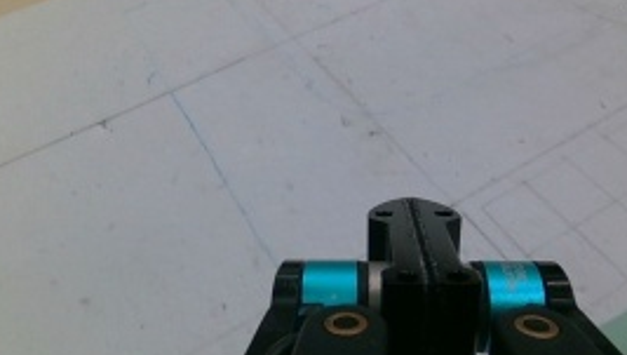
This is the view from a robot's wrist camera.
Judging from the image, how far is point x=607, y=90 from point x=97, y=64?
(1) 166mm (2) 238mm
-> 2
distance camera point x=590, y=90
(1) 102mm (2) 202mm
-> 2
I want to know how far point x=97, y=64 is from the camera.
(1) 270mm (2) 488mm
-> 1
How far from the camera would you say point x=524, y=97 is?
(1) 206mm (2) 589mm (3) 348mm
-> 1
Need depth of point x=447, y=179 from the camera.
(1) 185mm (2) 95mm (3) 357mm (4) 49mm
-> 1
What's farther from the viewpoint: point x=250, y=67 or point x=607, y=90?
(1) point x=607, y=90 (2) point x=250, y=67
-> 2
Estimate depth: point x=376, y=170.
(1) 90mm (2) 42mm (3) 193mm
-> 3
